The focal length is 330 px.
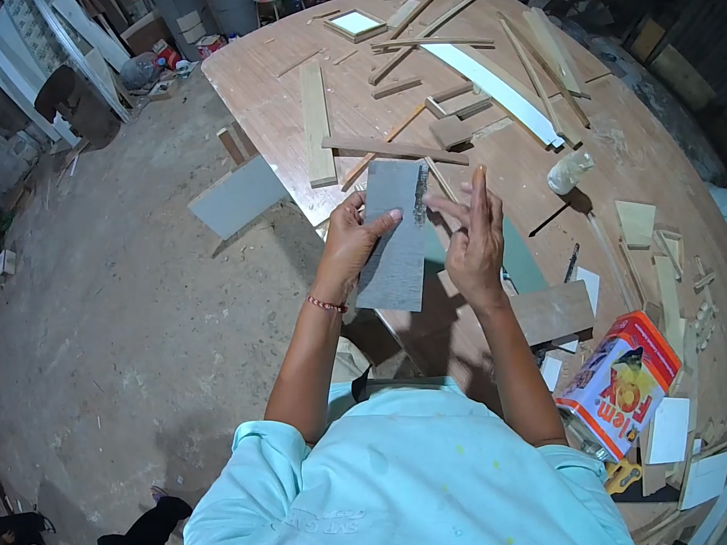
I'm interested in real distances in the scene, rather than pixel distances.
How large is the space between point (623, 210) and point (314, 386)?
790 millimetres

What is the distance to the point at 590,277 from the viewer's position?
0.560 meters

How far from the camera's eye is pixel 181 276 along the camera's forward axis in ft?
4.702

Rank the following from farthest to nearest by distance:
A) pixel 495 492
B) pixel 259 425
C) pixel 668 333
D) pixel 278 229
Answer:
pixel 278 229, pixel 668 333, pixel 259 425, pixel 495 492

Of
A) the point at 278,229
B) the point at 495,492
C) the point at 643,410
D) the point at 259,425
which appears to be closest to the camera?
the point at 495,492

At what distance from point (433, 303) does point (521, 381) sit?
0.272 m

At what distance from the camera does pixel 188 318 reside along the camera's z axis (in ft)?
4.532

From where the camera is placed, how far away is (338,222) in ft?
1.131

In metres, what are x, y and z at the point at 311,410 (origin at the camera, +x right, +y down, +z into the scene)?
(-0.060, 0.153, 0.343)

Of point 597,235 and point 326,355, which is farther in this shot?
point 597,235

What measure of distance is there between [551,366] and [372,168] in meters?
0.482

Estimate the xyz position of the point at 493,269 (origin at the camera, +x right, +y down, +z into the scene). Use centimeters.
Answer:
(13.3, -0.4, 32.2)

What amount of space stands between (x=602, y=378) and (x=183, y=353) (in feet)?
5.064

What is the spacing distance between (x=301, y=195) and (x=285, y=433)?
48.6 cm

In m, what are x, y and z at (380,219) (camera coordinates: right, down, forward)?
(0.018, -0.057, 0.350)

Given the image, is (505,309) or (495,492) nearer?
(495,492)

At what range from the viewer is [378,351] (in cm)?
132.6

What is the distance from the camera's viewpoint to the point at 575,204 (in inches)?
25.03

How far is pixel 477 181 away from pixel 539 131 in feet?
1.861

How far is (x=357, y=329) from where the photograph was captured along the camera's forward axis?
135.8 centimetres

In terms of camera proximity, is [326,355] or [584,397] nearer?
[326,355]

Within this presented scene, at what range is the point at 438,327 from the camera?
22.26 inches

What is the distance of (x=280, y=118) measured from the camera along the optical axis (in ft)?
2.360
